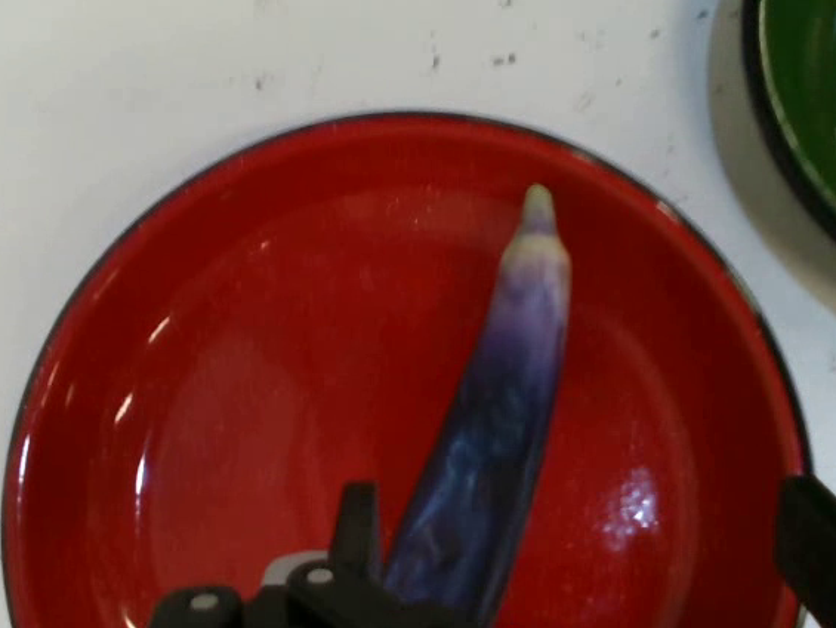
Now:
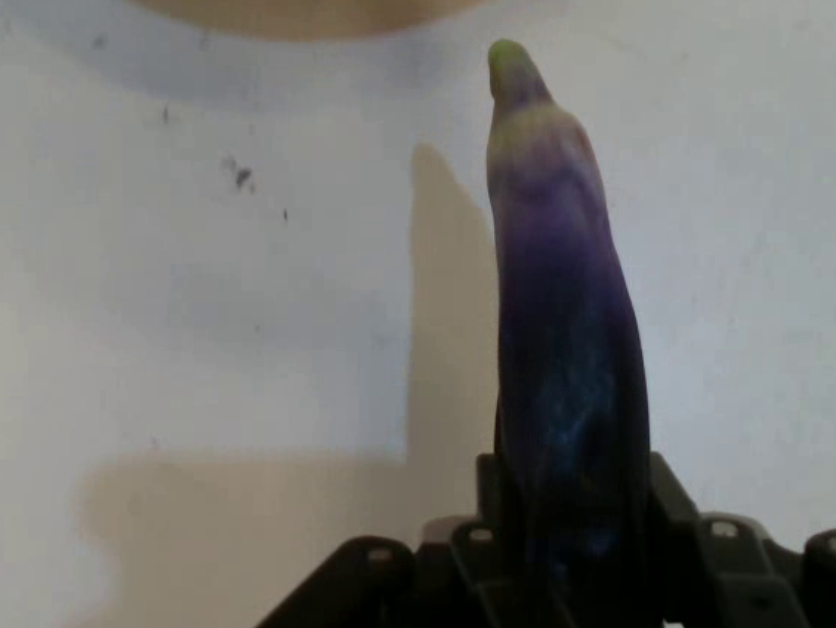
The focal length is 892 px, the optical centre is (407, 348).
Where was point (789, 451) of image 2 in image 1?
out of view
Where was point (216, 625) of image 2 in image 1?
out of view
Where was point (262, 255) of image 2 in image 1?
out of view
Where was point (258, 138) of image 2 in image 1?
out of view
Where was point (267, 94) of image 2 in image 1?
out of view
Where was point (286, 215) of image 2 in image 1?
out of view
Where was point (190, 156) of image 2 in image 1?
out of view
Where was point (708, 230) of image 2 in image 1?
out of view
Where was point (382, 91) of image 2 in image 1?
out of view
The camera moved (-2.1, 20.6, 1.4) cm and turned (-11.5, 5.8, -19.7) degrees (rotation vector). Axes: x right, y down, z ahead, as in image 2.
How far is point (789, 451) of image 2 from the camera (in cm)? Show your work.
In image 1: out of view, so can't triangulate
Depth by eye ≈ 26.9 cm
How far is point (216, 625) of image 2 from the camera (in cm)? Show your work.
In image 1: out of view, so can't triangulate
Depth by eye ≈ 26.6 cm
